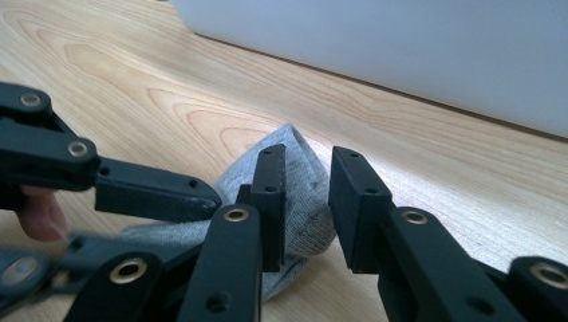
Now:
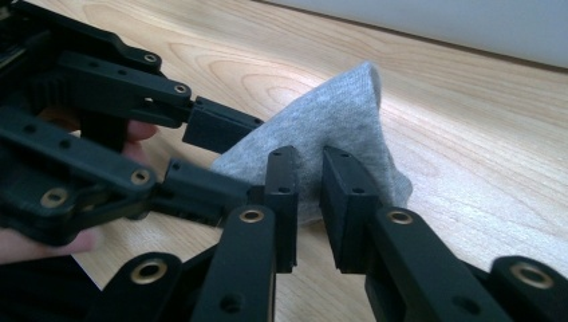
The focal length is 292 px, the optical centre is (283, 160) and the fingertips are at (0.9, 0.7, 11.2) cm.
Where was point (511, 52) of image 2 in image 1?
[508, 118]
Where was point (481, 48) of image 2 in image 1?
[476, 112]
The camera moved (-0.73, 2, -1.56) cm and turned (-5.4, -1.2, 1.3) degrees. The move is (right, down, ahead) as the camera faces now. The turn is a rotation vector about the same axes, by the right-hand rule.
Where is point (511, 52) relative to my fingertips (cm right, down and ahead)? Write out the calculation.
In image 1: (508, 118)
Lens distortion: small
With the camera's turn undone = (508, 118) rotated by (5.4, 1.2, -1.3) degrees = (521, 83)
Disparity in y = 83 - 52 = 31 px
Pixels from centre = 83 - 160 = -77 px
Depth = (focal length * move down - pixels from centre * move ahead) / disparity = (292 * 2 - (-77) * (-1.56)) / 31 = (584 - 120.12) / 31 = 463.88 / 31 = 15.0 cm
Right of the camera = (x - centre x) * depth / focal length = (511 - 283) * 15.0 / 292 = 11.7 cm
Down from the camera = (y - centre y) * depth / focal length = (52 - 160) * 15.0 / 292 = -5.5 cm
Offset = (right, down, depth) - fingertips = (11.7, -5.5, 15.0) - (0.9, 0.7, 11.2) = (10.8, -6.2, 3.8) cm
Would closing now pinch that exact spot? no
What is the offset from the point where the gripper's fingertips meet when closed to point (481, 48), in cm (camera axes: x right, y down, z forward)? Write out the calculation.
In image 1: (476, 112)
Lens distortion: small
With the camera's turn undone = (476, 112) rotated by (5.4, 1.2, -1.3) degrees = (488, 78)
Disparity in y = 78 - 48 = 30 px
Pixels from centre = 78 - 160 = -82 px
Depth = (focal length * move down - pixels from centre * move ahead) / disparity = (292 * 2 - (-82) * (-1.56)) / 30 = (584 - 127.92) / 30 = 456.08 / 30 = 15.2 cm
Right of the camera = (x - centre x) * depth / focal length = (481 - 283) * 15.2 / 292 = 10.3 cm
Down from the camera = (y - centre y) * depth / focal length = (48 - 160) * 15.2 / 292 = -5.8 cm
Offset = (right, down, depth) - fingertips = (10.3, -5.8, 15.2) - (0.9, 0.7, 11.2) = (9.4, -6.5, 4.0) cm
Would closing now pinch that exact spot? no
